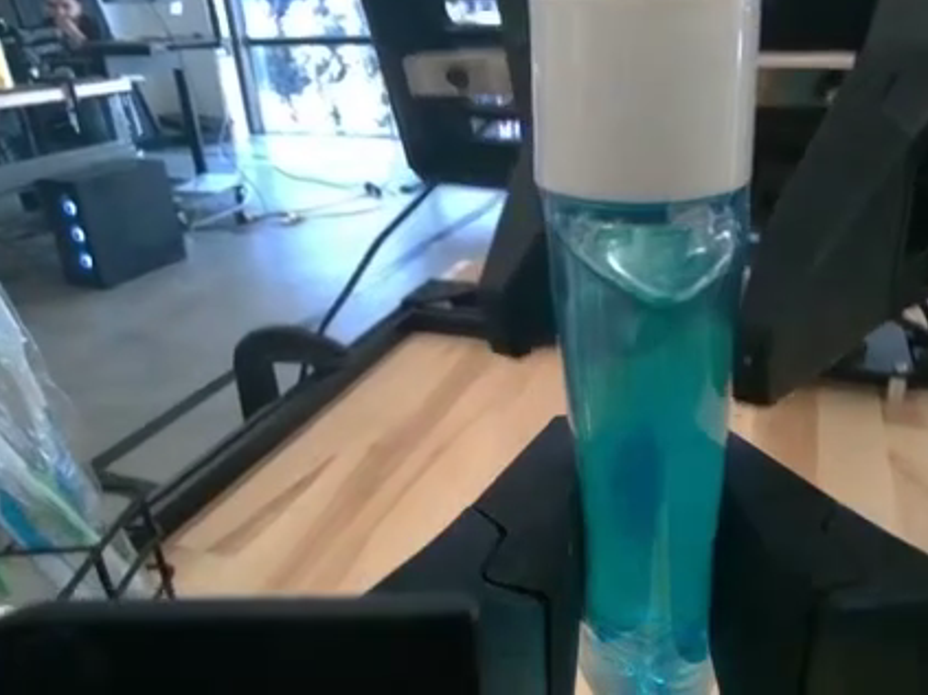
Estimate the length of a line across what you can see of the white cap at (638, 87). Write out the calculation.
Actual span ≈ 2.0 cm
Edges: (531, 91), (755, 84)
Span in the image = sqrt((755 - 531)^2 + (91 - 84)^2) = 224 px
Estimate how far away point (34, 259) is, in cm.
331.9
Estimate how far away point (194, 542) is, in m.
0.404
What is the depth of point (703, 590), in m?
0.082
